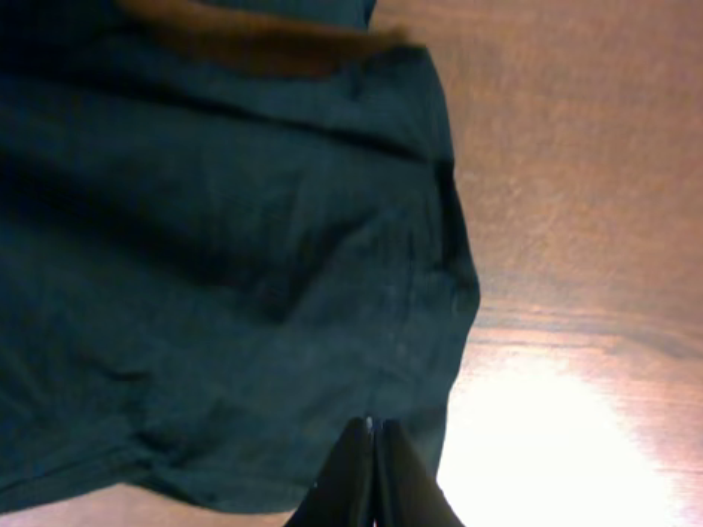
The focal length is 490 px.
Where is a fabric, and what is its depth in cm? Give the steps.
Pixel: (191, 280)
Edge pixels: (190, 63), (190, 502)
Size in pixels = 502 − 63 = 439 px
Actual size ≈ 24.1 cm
Depth = focal length × actual size ÷ size in pixels = 490 × 24.1 ÷ 439 = 26.9 cm
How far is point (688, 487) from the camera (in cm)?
30.4
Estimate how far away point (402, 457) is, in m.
0.07
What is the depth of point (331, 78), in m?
0.25
